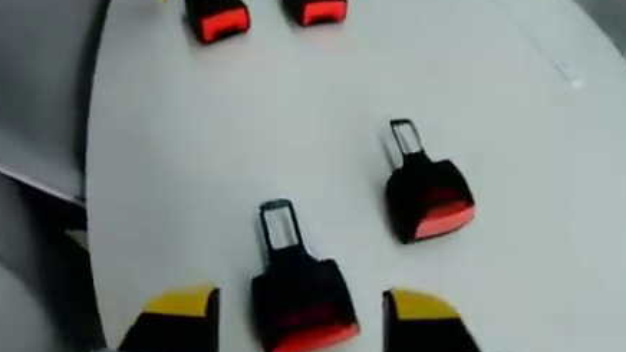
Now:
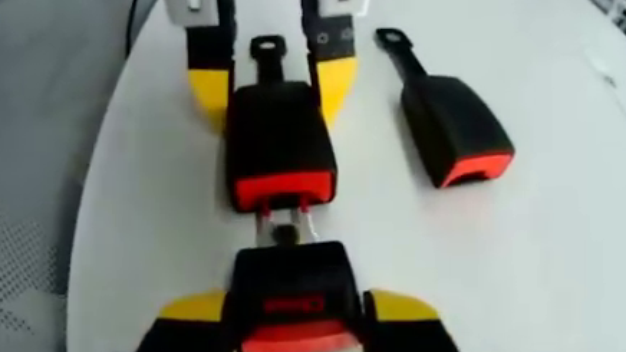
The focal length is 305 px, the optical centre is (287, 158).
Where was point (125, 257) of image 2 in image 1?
[127, 84]
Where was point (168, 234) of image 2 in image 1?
[153, 68]
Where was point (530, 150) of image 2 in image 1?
[378, 12]
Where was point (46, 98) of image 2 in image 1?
[63, 24]
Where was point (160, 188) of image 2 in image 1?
[145, 51]
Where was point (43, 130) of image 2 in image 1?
[63, 41]
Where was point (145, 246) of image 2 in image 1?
[139, 76]
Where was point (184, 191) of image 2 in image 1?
[160, 49]
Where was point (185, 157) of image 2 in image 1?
[158, 36]
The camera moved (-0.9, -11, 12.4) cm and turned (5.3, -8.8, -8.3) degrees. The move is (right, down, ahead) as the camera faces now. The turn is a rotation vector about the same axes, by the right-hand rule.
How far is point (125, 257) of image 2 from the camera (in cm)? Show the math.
In image 1: (127, 84)
Lens distortion: too large to triangulate
Estimated depth ≈ 13.6 cm
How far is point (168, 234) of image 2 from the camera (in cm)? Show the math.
In image 1: (153, 68)
Lens distortion: too large to triangulate
Estimated depth ≈ 14.4 cm
